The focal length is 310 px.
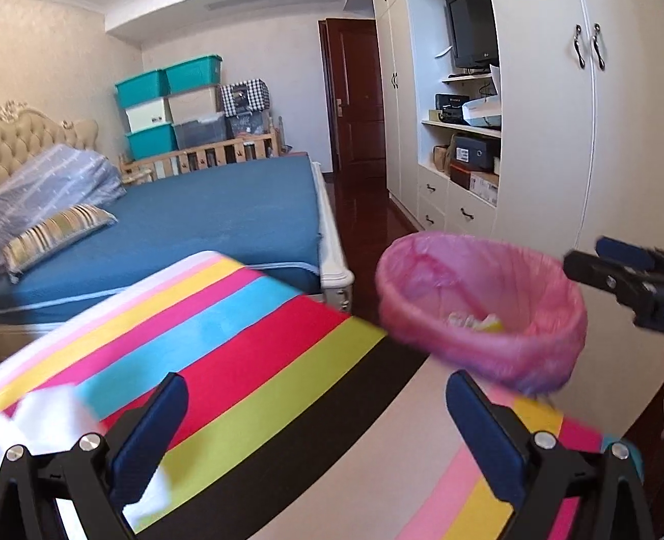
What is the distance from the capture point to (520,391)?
213mm

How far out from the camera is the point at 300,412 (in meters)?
0.21

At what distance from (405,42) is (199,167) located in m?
2.30

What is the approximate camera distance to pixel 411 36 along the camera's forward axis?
1.57m

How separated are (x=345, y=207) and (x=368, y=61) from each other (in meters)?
1.90

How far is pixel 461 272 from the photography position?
41.6 centimetres

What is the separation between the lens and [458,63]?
1.53m

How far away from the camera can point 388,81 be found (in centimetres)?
226.2

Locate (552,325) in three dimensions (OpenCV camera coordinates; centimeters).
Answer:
(23.3, 5.4, 26.7)

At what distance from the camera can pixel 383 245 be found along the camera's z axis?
2.19 m

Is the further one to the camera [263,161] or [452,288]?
[263,161]

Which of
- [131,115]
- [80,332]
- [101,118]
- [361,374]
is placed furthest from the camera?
[131,115]

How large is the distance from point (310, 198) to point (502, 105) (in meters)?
0.82

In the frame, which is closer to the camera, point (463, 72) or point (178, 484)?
point (178, 484)

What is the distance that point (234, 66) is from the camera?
3186 millimetres

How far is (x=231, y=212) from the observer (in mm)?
1045

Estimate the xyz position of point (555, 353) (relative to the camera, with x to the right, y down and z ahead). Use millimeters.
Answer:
(187, 65, 206)

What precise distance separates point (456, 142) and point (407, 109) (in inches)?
31.32

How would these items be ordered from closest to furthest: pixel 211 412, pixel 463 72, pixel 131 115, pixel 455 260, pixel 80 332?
pixel 211 412, pixel 80 332, pixel 455 260, pixel 463 72, pixel 131 115

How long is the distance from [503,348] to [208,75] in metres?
3.33

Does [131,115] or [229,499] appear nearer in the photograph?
[229,499]

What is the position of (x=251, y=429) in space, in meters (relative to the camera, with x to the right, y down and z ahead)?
(-0.055, 0.110, 0.193)

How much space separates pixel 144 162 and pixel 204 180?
6.210 ft
